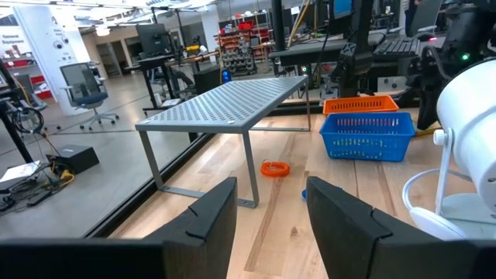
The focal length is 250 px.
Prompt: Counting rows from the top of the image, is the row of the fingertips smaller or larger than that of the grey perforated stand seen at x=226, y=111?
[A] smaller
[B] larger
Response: [B]

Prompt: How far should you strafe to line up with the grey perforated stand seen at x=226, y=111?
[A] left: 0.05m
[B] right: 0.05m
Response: [A]

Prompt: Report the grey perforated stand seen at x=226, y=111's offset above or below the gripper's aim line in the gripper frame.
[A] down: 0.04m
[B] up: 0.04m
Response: [A]

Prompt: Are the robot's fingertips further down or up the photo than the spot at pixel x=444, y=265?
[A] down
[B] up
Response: [B]

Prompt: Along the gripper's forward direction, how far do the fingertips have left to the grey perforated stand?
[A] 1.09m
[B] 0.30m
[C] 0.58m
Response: [B]

